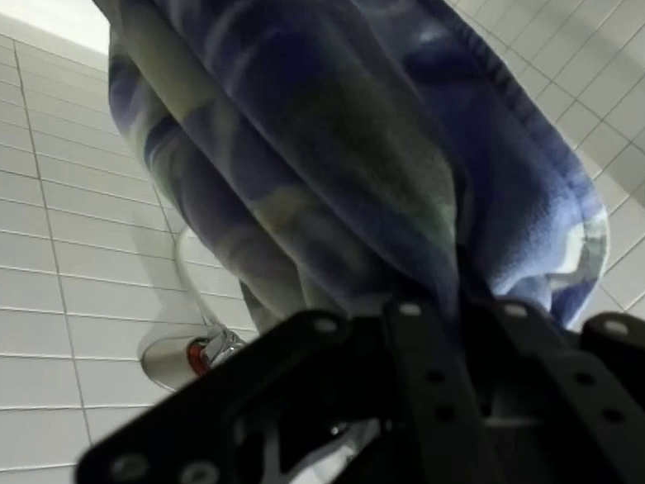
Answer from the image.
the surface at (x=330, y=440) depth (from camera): 12.3 centimeters.
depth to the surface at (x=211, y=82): 16.9 centimeters.
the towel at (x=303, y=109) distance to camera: 15.4 centimeters.
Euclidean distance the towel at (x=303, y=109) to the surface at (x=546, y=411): 9.3 centimeters.
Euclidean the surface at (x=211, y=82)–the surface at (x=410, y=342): 9.7 centimeters.
